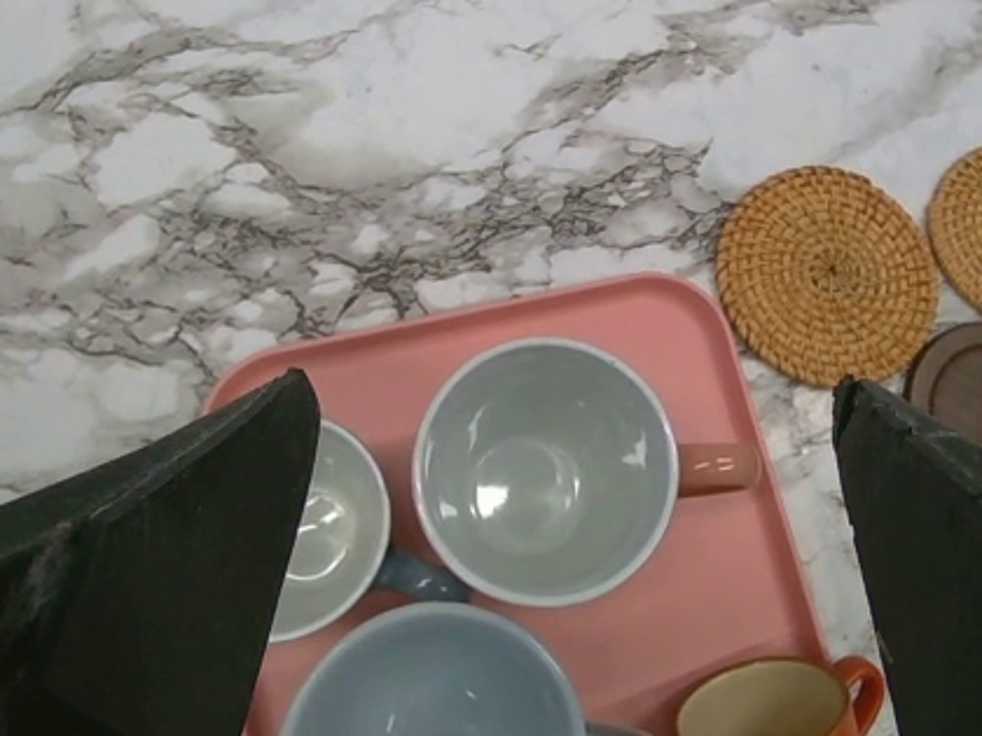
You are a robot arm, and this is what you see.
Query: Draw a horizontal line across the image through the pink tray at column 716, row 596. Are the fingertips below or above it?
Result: Above.
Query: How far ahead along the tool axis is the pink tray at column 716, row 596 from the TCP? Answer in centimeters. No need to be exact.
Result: 6 cm.
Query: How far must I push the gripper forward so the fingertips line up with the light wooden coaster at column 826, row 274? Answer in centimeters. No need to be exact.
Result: 19 cm.
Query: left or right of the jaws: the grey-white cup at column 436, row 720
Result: Left.
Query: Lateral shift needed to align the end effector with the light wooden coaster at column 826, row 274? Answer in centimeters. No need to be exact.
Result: Right: 11 cm.
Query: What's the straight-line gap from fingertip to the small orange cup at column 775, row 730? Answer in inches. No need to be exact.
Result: 9 in.
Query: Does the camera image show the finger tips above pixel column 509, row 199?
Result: No.
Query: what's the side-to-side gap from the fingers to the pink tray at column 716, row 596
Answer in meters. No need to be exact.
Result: Right: 0.05 m.
